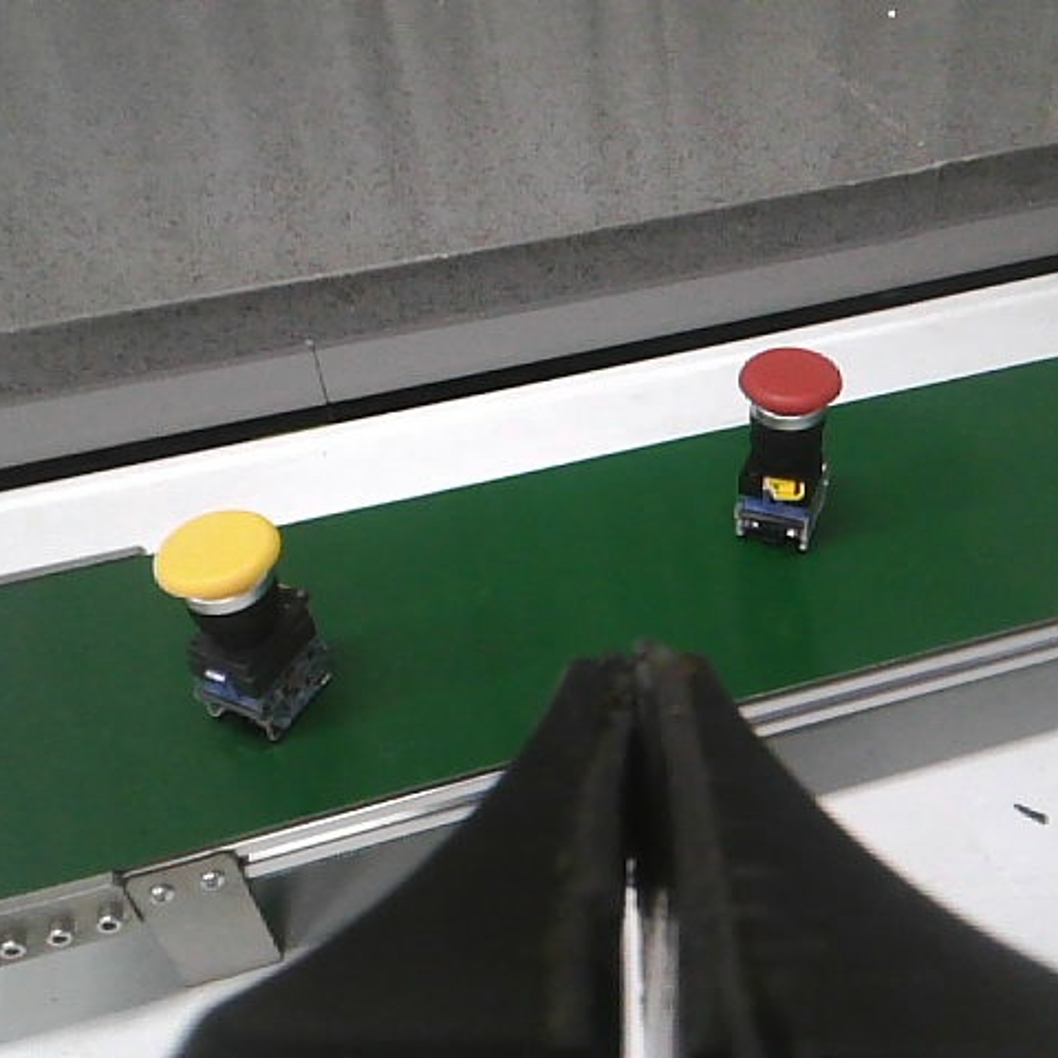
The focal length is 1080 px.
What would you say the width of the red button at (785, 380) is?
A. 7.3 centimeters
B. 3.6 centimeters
B.

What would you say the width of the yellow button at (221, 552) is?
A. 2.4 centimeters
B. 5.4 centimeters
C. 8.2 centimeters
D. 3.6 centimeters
D.

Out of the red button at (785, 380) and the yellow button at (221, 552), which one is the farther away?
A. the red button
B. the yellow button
A.

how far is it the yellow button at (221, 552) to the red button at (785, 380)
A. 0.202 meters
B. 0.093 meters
A.

